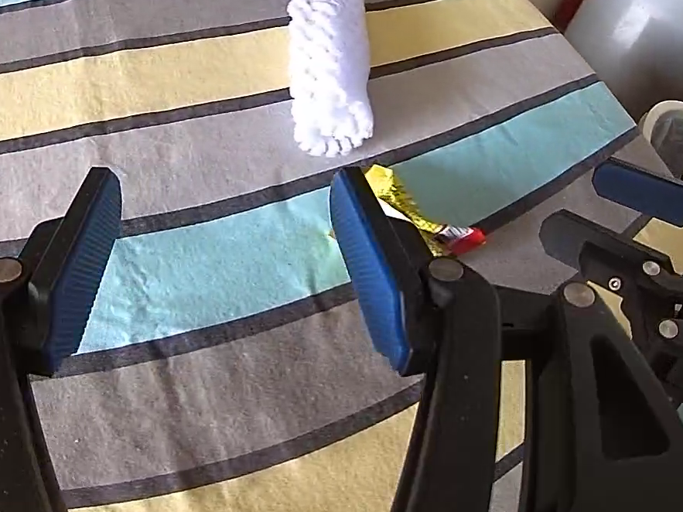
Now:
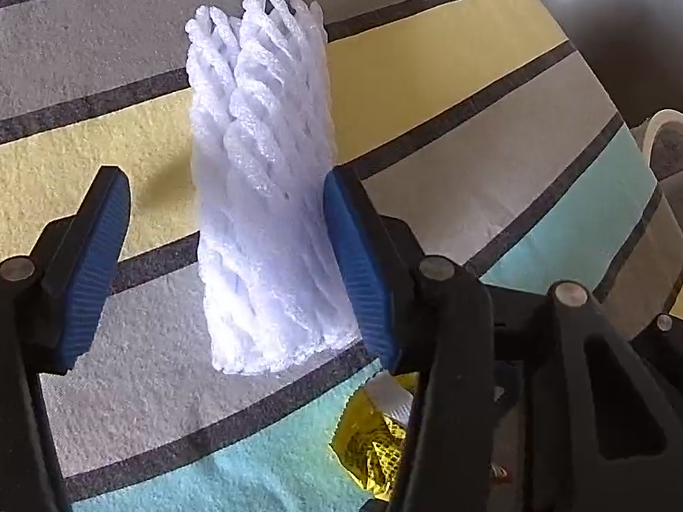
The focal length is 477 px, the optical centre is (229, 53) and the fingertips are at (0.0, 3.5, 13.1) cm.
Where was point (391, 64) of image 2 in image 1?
[407, 25]
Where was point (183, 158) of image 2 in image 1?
[280, 56]
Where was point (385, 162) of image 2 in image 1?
[397, 70]
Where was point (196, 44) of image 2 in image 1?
out of view
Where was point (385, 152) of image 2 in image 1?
[397, 66]
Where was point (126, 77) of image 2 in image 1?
[248, 19]
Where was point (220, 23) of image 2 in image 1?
out of view
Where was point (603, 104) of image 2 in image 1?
[579, 66]
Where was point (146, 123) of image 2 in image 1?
[260, 40]
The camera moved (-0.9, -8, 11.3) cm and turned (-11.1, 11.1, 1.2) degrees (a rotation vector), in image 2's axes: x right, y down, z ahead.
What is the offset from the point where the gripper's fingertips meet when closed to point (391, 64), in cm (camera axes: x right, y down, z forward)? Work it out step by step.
In image 1: (407, 25)
Lens distortion: small
With the camera's turn undone = (407, 25) rotated by (11.1, -11.1, -1.2) degrees = (310, -69)
Parallax in y = -69 - 64 = -133 px
Pixels from centre = -69 - 53 = -122 px
Depth = (focal length × move down - pixels from centre × move ahead) / parallax = (477 × (-8) - (-122) × 11.3) / (-133) = (-3816 - (-1378.6)) / (-133) = -2437.4 / (-133) = 18.3 cm
Right of the camera ≈ 6.5 cm
Down from the camera ≈ 0.5 cm
From the fingertips = (right, down, depth) - fingertips = (6.5, 0.5, 18.3) - (0.0, 3.5, 13.1) = (6.5, -3.0, 5.2) cm
Between the fingers? no
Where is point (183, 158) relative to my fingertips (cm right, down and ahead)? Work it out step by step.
In image 1: (280, 56)
Lens distortion: small
With the camera's turn undone = (280, 56) rotated by (11.1, -11.1, -1.2) degrees = (186, -38)
Parallax in y = -38 - 158 = -196 px
Pixels from centre = -38 - 53 = -91 px
Depth = (focal length × move down - pixels from centre × move ahead) / parallax = (477 × (-8) - (-91) × 11.3) / (-196) = (-3816 - (-1028.3)) / (-196) = -2787.7 / (-196) = 14.2 cm
Right of the camera = (x - centre x) × depth / focal length = (183 - 229) × 14.2 / 477 = -1.4 cm
Down from the camera = (y - centre y) × depth / focal length = (158 - 53) × 14.2 / 477 = 3.1 cm
From the fingertips = (right, down, depth) - fingertips = (-1.4, 3.1, 14.2) - (0.0, 3.5, 13.1) = (-1.4, -0.4, 1.1) cm
Between the fingers? maybe
